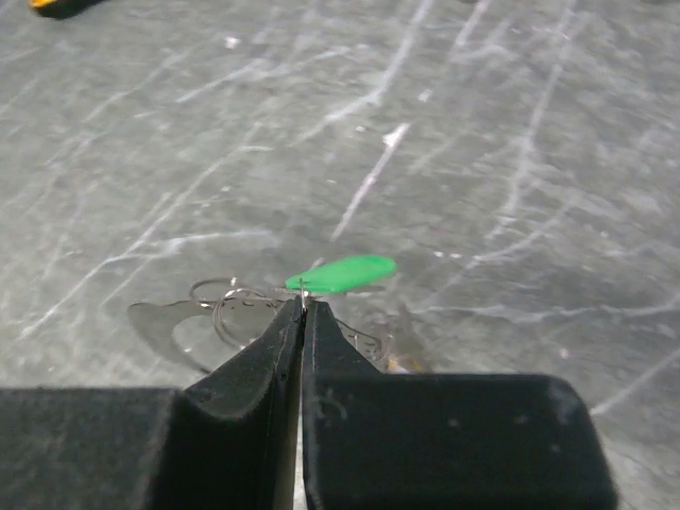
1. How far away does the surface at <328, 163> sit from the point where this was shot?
34.2 cm
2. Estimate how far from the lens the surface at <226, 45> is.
39.5 cm
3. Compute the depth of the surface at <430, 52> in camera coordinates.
33.8 cm
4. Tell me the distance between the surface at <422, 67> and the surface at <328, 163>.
9.7 cm
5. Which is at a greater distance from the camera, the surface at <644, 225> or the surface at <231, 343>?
the surface at <231, 343>
